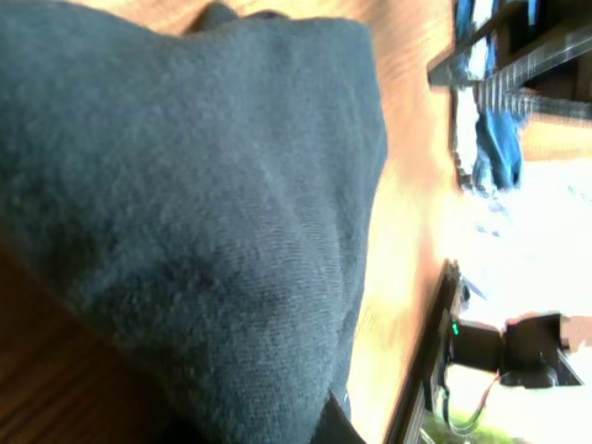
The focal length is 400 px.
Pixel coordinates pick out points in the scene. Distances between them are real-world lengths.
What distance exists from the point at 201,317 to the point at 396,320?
14.84 inches

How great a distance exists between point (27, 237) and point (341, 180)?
4.86 inches

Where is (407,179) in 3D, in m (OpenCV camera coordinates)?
(0.114, -0.044, 0.427)

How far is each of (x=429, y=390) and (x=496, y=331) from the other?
12.0 centimetres

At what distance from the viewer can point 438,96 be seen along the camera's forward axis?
51.8 centimetres

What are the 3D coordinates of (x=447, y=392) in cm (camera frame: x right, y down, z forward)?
(19.2, 21.9, 52.9)

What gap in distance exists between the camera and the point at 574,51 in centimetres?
22.7

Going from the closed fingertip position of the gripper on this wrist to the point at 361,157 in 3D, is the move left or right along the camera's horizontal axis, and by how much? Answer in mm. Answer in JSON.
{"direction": "right", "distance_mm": 40}

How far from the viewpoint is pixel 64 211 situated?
0.083 meters

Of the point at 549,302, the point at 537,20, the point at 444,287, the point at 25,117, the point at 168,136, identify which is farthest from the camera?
the point at 549,302

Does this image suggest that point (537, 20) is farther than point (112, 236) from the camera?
Yes

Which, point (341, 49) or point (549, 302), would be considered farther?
point (549, 302)

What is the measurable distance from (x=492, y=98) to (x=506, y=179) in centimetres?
50.1

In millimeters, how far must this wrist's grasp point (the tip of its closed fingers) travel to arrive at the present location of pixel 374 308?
283

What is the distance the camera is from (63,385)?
0.116m

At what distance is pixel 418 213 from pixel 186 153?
413 mm

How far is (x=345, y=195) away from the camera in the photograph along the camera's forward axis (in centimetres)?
17.9

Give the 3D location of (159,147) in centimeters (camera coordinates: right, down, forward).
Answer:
(-3.4, -1.8, 9.6)

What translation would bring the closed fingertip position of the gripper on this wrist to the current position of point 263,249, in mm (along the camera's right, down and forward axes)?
(1, -27, 0)

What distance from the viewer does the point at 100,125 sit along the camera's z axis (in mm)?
88

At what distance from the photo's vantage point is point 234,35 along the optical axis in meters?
0.126

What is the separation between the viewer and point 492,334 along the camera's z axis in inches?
20.58

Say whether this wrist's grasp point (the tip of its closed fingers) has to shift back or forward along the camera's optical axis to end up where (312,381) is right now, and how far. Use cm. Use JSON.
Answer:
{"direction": "back", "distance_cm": 2.1}

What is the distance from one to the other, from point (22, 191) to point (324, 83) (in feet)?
0.401

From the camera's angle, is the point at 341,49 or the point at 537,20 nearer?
the point at 341,49

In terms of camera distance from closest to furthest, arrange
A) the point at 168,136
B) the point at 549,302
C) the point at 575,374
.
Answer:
the point at 168,136 < the point at 575,374 < the point at 549,302

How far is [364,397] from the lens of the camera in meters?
0.360
